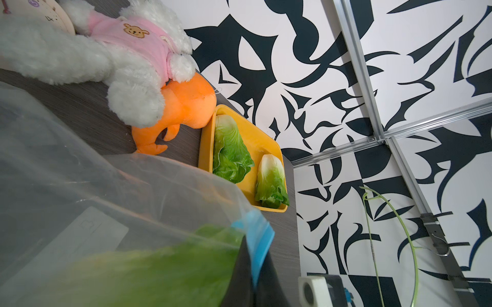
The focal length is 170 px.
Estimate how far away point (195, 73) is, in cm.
38.1
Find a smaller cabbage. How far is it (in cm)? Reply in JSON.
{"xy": [272, 196], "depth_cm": 51.5}
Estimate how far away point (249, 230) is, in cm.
9.1
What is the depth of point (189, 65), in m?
0.333
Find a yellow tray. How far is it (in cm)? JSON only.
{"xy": [260, 144], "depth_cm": 63.7}
